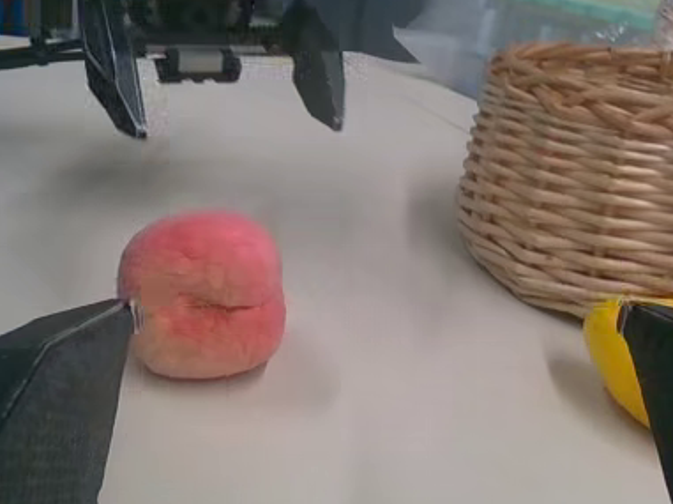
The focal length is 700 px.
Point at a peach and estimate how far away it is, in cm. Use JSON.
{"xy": [204, 296], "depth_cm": 23.4}
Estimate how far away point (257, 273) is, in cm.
24.1
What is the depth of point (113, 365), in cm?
9.2
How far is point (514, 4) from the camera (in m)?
0.687
